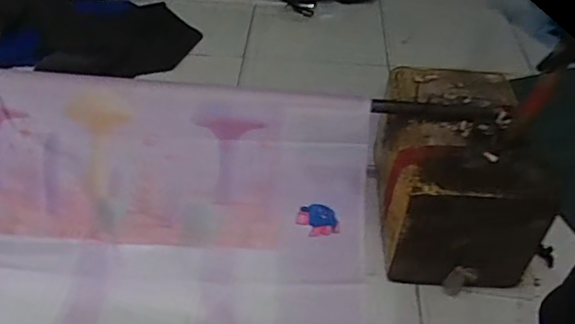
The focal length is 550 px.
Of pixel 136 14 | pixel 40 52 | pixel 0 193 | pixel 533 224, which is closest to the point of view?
pixel 533 224

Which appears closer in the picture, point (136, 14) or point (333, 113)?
point (333, 113)

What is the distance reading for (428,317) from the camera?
961mm

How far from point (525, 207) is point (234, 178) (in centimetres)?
49.5

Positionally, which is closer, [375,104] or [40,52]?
[375,104]

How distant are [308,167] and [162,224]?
28.7 centimetres

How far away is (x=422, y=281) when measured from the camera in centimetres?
100.8

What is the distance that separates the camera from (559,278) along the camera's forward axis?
102.1 cm

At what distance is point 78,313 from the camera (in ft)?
3.02

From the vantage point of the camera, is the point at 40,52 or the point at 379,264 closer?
the point at 379,264

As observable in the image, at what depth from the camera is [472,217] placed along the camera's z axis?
87.2cm

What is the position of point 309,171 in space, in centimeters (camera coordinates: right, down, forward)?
(4.1, 1.8, 101.9)

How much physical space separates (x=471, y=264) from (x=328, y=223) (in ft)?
0.85

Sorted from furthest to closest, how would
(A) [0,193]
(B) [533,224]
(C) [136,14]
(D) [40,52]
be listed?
1. (C) [136,14]
2. (D) [40,52]
3. (A) [0,193]
4. (B) [533,224]

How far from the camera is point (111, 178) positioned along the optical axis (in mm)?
1000

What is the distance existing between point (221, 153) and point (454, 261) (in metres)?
0.45

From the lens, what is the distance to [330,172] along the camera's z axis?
102.6 cm

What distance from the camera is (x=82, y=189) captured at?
3.235ft

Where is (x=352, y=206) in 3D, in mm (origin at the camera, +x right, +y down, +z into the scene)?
(121, 82, 1029)

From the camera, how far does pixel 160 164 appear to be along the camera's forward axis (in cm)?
100.9

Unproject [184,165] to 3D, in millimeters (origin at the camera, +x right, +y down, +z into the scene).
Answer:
(-189, 6, 1011)

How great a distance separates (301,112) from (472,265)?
0.40m

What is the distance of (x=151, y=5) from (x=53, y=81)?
806mm
